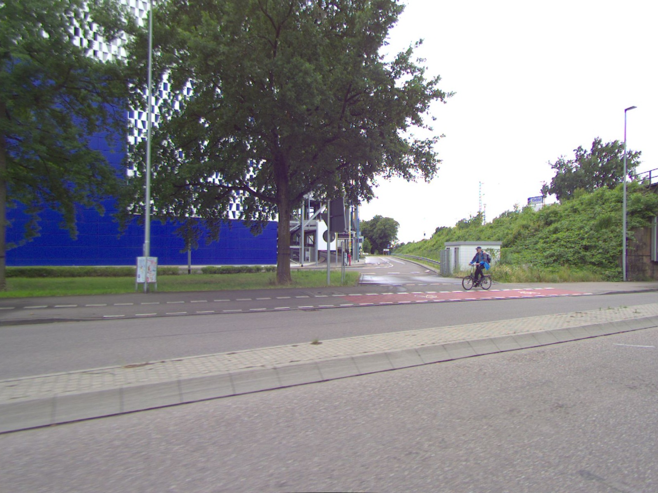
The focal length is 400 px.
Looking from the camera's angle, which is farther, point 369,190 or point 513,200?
point 513,200

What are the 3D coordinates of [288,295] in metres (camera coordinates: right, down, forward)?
(-1.39, 1.61, 13.80)

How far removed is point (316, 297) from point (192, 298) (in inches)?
156

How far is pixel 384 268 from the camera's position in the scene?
35249mm

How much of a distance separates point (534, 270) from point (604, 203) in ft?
40.3

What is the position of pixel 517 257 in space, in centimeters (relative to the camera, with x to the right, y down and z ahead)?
(1356, 76, 2903)

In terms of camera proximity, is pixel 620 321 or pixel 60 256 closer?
pixel 620 321

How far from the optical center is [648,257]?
26.7 m

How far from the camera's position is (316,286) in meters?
16.2

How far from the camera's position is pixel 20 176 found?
17625 mm

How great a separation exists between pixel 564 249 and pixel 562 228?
16.9 ft

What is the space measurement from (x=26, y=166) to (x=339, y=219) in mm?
14860

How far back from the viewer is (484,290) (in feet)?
54.9

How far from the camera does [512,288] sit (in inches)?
697

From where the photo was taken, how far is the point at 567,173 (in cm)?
6721

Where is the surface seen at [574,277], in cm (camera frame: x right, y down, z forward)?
(1417, 171, 2321)

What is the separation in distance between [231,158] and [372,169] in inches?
269

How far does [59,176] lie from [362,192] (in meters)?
16.1

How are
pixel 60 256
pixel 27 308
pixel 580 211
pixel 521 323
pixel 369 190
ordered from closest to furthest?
pixel 521 323 < pixel 27 308 < pixel 369 190 < pixel 580 211 < pixel 60 256

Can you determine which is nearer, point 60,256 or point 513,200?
point 60,256

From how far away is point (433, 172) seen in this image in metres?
21.3

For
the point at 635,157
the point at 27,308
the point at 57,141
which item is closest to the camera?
the point at 27,308

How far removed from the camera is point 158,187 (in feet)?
56.5
